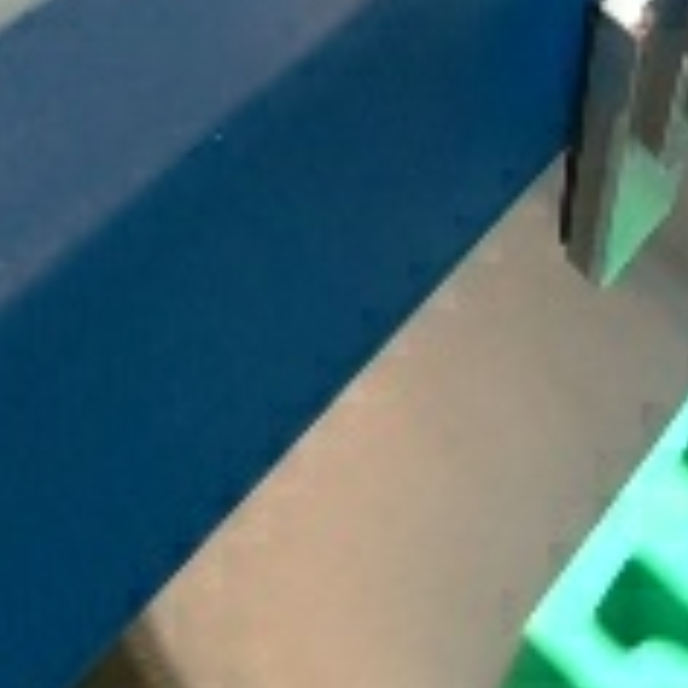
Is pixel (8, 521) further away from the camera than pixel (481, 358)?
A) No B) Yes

A) No

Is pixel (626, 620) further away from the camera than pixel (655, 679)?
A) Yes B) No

A) Yes

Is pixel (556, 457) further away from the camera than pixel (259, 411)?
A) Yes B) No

A) Yes

